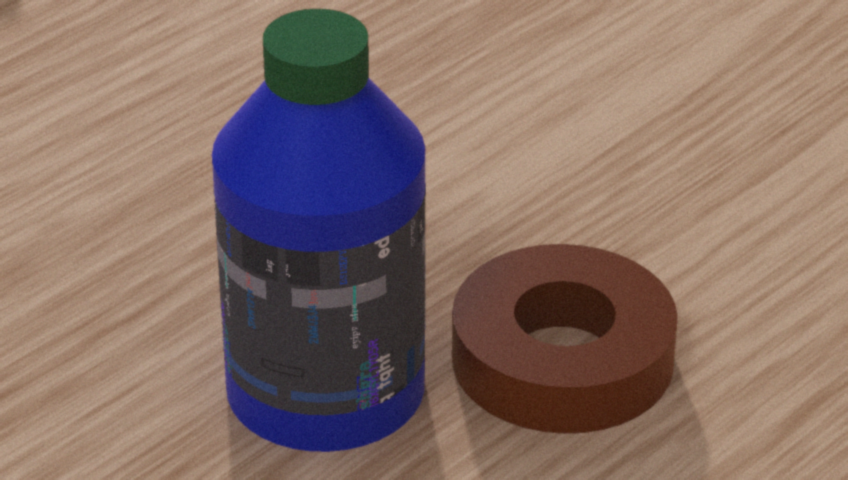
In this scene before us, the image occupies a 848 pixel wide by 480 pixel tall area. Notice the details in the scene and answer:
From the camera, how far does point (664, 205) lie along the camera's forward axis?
857mm

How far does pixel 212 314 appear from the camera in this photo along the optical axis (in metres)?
0.81

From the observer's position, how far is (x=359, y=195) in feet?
2.31

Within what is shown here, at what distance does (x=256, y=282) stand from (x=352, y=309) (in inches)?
1.14

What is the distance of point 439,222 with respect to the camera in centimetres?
84.9

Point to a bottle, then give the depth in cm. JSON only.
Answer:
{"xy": [321, 244], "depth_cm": 70.8}

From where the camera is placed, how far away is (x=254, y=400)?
2.477 ft

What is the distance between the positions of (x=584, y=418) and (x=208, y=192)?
0.17 m

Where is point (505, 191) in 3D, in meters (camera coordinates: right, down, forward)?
(0.028, -0.017, 0.863)

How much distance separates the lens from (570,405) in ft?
2.48

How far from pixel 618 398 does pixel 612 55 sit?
0.680ft

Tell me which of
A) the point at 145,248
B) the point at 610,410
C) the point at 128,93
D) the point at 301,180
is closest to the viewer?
the point at 301,180

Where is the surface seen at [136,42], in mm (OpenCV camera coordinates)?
(-108, -74, 936)

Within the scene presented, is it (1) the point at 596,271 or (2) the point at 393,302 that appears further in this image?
(1) the point at 596,271

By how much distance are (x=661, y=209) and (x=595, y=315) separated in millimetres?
73

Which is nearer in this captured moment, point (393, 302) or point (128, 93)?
point (393, 302)

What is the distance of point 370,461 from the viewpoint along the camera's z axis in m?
0.75

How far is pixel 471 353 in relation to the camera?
0.77 meters
